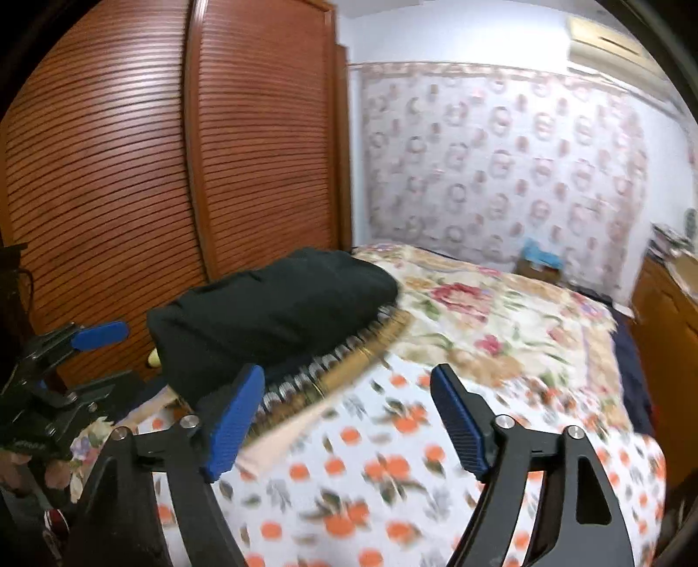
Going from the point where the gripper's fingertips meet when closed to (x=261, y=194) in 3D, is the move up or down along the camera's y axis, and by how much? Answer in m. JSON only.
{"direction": "up", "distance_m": 0.429}

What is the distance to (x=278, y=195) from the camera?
104.5cm

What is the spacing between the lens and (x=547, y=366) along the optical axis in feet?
2.012

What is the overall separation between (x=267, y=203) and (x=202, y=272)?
0.371 m

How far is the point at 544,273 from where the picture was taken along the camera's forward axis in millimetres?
1374

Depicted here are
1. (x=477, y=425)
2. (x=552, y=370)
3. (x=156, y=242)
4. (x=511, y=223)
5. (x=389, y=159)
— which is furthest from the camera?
(x=389, y=159)

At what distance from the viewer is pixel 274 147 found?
93.8 centimetres

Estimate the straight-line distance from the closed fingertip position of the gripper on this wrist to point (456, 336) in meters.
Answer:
0.716

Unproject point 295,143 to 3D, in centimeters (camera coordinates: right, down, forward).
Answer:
(-23.4, -64.7, 101.7)

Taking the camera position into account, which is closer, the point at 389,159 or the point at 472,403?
the point at 472,403

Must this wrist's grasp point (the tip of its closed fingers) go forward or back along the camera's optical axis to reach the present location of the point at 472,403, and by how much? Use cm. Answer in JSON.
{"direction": "back", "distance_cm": 4.9}

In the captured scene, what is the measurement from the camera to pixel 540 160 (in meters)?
1.293

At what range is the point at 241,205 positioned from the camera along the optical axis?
91.5 cm

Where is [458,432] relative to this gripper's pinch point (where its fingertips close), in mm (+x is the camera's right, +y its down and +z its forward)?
(35, 9, -51)

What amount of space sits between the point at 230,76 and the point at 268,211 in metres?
0.575

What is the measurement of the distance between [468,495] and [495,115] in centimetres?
199.6

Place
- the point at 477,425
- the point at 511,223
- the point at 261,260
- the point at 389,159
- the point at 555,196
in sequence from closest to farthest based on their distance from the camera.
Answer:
the point at 477,425, the point at 261,260, the point at 555,196, the point at 511,223, the point at 389,159

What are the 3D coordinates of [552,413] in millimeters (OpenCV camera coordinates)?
(468, 272, 457)

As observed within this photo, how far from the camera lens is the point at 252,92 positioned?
0.746 m

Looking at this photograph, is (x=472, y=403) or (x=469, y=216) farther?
(x=469, y=216)

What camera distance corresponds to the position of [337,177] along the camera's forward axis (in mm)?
1307

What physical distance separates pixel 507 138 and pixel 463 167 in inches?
15.79

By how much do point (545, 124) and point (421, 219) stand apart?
1.239m

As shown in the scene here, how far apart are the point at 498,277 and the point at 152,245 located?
1.383m

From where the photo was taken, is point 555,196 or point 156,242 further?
point 555,196

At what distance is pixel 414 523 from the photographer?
169mm

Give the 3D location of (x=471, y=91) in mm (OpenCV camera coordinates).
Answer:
(828, -1397, 1333)
